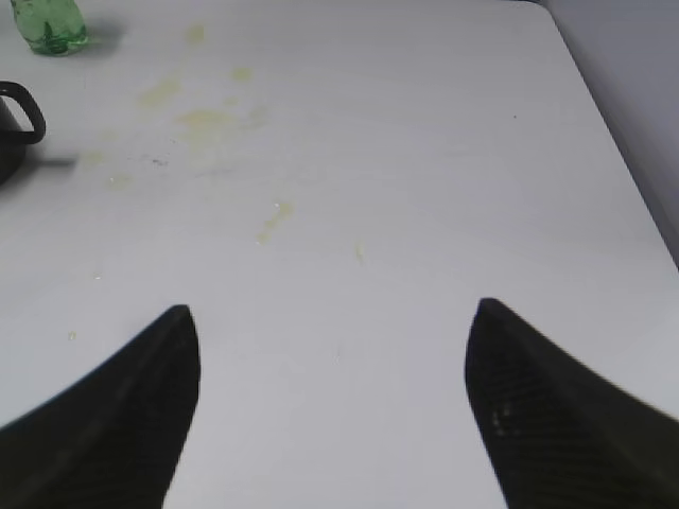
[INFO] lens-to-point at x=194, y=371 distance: 11.6 centimetres
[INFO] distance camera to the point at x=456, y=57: 54.6 centimetres
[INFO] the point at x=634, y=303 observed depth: 36.8 centimetres
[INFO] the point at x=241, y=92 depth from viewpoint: 49.9 centimetres
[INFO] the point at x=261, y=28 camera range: 57.2 centimetres
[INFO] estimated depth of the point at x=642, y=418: 7.5 centimetres
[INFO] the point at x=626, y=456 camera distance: 6.5 centimetres
